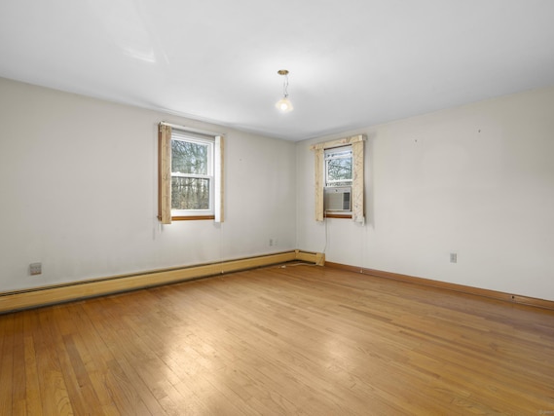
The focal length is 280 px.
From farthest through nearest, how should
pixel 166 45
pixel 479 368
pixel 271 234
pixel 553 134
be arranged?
pixel 271 234
pixel 553 134
pixel 166 45
pixel 479 368

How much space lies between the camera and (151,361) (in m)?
2.05

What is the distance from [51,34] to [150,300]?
2787 mm

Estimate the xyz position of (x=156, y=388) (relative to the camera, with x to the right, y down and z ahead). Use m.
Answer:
(-0.74, 1.11, 1.75)

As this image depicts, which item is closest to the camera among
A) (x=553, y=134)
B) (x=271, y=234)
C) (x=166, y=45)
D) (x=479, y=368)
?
(x=479, y=368)

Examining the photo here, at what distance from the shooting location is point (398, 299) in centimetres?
348

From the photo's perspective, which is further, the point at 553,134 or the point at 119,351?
the point at 553,134

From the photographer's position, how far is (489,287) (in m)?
3.58

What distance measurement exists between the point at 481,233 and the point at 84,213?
198 inches

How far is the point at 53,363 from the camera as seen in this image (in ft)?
6.67

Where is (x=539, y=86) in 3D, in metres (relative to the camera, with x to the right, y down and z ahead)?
(2.99, -1.39, 3.21)

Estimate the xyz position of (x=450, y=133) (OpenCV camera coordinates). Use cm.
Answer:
(241, -103, 392)

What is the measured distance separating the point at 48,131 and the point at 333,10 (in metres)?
3.34

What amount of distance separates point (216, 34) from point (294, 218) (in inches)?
167

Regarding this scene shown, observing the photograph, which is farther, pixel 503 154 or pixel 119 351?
pixel 503 154

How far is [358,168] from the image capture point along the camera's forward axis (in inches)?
191

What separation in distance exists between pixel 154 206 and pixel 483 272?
452 centimetres

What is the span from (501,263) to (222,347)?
3468 mm

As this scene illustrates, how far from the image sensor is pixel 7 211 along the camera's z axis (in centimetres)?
305

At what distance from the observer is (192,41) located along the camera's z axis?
2.38m

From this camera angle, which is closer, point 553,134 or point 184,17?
point 184,17

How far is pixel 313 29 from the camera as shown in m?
2.20

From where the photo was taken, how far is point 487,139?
361cm
